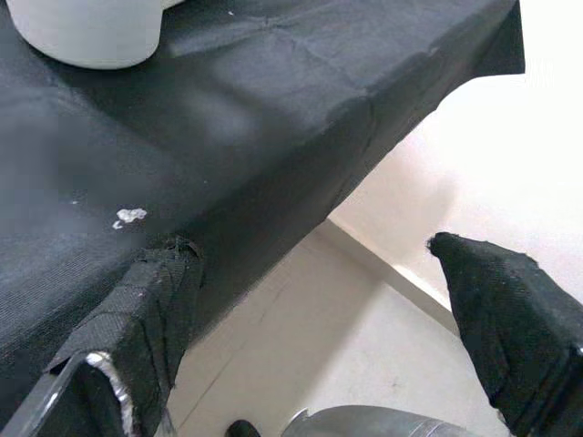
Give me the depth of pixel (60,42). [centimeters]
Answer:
about 14.4 cm
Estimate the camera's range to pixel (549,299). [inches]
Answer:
about 2.7 in
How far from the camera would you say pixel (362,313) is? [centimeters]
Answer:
about 99.3 cm
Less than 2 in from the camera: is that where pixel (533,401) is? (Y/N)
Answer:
N
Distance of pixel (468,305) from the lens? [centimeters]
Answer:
about 8.7 cm
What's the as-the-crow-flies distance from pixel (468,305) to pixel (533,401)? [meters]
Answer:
about 0.024 m
